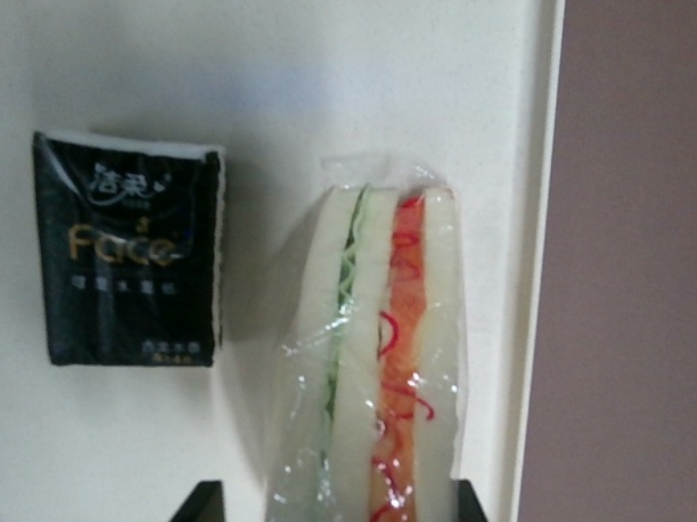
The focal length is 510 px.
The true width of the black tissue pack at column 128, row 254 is 5 cm.
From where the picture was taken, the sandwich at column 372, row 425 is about 14 cm away.
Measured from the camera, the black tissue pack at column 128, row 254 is 16 cm away.
